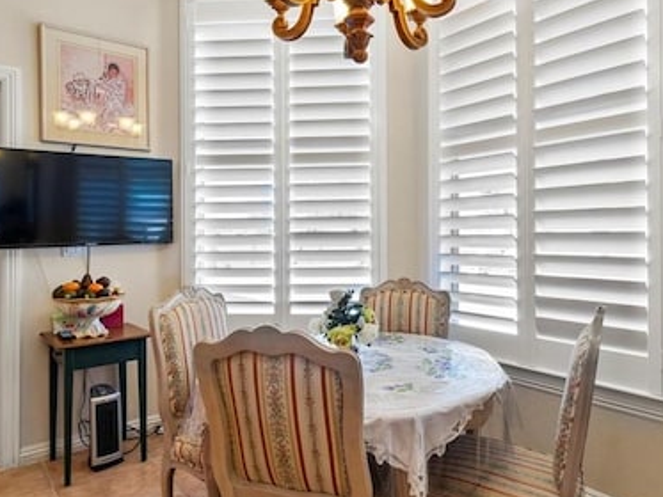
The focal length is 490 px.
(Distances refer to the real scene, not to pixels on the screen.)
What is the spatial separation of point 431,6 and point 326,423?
4.82ft

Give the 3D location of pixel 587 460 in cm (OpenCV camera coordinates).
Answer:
(120, 99, 224)

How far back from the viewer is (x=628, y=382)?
202cm

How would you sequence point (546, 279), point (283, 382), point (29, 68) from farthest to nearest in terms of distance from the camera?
point (29, 68) → point (546, 279) → point (283, 382)

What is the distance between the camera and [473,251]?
2.69 metres

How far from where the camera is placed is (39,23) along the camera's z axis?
114 inches

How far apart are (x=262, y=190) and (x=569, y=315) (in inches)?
76.9

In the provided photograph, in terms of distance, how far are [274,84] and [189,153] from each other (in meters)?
0.71

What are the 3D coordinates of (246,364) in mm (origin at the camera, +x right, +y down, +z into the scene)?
(-221, 308, 1352)

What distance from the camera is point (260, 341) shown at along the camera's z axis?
132cm

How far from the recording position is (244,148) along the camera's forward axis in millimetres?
3209

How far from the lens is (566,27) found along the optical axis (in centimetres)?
216

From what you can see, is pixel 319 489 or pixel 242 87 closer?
pixel 319 489

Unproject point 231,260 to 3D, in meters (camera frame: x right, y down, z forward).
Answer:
(-0.62, 0.07, 3.25)

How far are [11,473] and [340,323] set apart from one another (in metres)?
2.11

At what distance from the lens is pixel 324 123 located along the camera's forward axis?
311cm

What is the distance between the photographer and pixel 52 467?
2.89m

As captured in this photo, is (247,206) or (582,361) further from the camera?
(247,206)

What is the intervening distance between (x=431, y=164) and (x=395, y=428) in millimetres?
1818

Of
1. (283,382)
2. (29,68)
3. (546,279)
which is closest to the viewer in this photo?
(283,382)

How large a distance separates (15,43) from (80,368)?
5.90ft

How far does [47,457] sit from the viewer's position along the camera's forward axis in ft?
9.81
